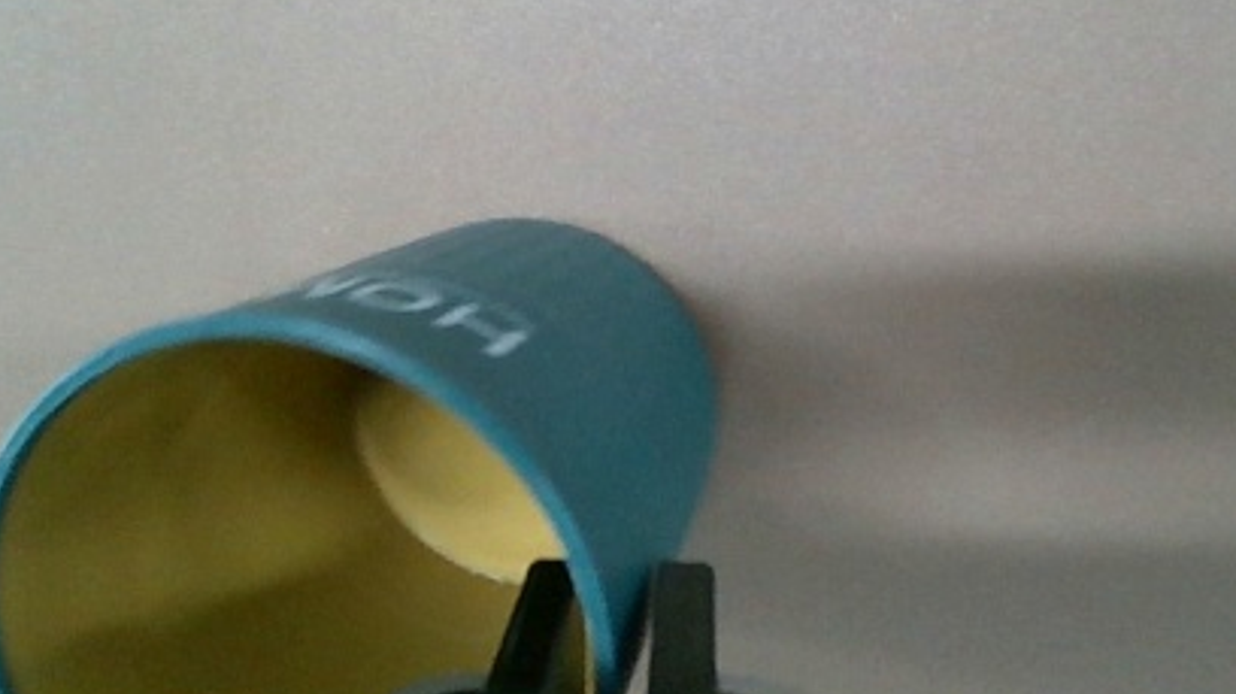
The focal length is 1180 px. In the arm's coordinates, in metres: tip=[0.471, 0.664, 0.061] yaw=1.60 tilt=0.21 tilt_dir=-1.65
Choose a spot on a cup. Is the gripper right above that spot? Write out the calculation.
Cup: pixel (383, 459)
Spot straight below the gripper: (715, 484)
Offset right in the image ≈ -0.066 m
Offset up in the image ≈ 0.004 m
Image right, in the arm's axes = (cos(yaw), sin(yaw)) = (cos(1.60), sin(1.60)) = (-0.029, 1.000)
Image up, in the arm's axes = (-sin(yaw), cos(yaw)) = (-1.000, -0.029)
Move = offset right × image right + offset up × image up = -0.066 × (-0.029, 1.000) + 0.004 × (-1.000, -0.029) = (-0.002, -0.066) m
Goal = tip + move = (0.471, 0.664) + (-0.002, -0.066) = (0.469, 0.598) m
Distance to move = √((-0.002)² + (-0.066)²) = 0.066 m
Lined up (within 0.02 m)? 0.066 ≥ 0.02, so no
